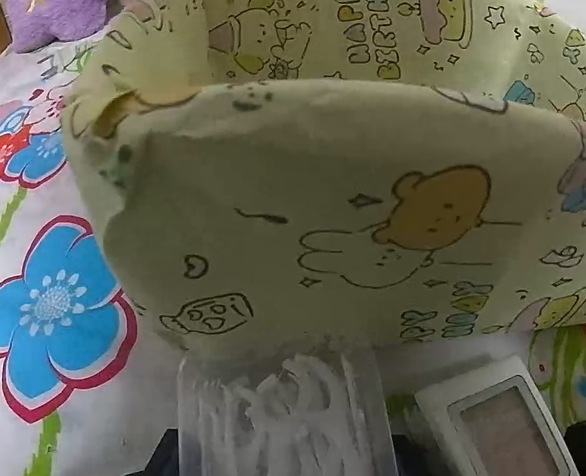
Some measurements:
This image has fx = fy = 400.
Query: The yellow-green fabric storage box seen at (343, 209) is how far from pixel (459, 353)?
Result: Approximately 10 cm.
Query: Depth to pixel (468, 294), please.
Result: Approximately 10 cm.
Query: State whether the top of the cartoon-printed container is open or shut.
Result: Its top is open.
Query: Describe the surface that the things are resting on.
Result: They are on a white cloth with a colorful floral print, including large blue flowers.
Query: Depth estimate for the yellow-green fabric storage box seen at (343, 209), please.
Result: Approximately 7 cm.
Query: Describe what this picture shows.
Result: A yellow-green fabric container printed with cartoon animals sits on a floral cloth, with a clear plastic piece and a pale rectangular object with a darker panel in front of it.
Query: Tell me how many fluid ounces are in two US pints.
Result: Two US pints contain 32 US fluid ounces.
